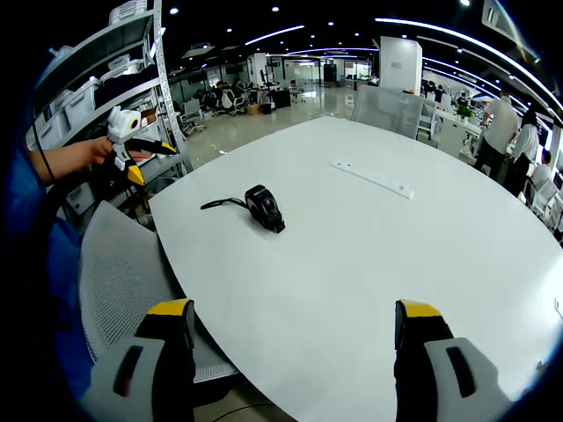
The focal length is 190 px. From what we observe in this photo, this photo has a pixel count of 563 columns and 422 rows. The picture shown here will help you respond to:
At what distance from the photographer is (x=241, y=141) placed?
3.05 m

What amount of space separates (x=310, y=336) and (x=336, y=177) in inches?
17.95

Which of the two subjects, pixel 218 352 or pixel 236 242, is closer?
pixel 218 352

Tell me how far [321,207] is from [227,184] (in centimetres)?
32.1

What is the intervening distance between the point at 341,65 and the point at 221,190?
7.10 meters

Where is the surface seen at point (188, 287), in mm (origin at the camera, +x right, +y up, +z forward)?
(-207, -148, 328)

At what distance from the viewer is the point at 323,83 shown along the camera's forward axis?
17.630ft

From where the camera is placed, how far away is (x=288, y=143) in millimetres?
794

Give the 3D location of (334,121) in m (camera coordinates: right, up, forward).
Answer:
(0.282, 0.578, 1.024)

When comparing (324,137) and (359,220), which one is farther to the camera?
(324,137)

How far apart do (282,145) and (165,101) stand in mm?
791

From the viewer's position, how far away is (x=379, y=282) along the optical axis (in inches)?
11.98

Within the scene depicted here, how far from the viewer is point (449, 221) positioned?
0.38 m

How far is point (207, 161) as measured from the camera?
2.65m

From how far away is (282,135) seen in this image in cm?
88.2

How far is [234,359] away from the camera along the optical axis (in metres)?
0.23

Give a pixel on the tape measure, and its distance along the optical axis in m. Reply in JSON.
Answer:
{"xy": [265, 208], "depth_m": 0.393}

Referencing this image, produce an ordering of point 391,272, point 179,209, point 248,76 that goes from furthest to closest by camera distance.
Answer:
point 248,76 → point 179,209 → point 391,272
